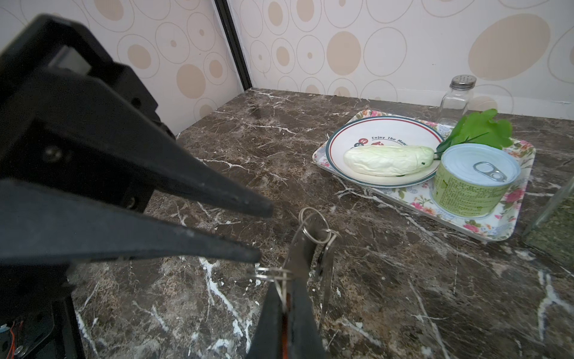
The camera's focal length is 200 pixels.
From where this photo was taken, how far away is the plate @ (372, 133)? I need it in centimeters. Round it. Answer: 42 centimeters.
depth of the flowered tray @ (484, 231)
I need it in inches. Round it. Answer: 10 inches.
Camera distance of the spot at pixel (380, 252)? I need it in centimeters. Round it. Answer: 26 centimeters.
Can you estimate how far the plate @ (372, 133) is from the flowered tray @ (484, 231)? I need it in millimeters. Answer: 236 millimeters.
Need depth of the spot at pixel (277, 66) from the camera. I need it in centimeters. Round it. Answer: 73 centimeters.
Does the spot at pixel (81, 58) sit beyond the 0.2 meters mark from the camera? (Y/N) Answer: N.
